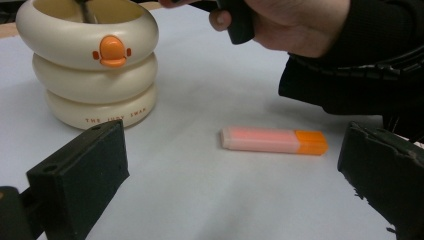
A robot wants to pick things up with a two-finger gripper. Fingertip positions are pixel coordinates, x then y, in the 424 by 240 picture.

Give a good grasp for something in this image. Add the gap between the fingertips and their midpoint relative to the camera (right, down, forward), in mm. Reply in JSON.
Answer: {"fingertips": [[264, 126], [281, 163]], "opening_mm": 53, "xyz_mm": [66, 25, 235]}

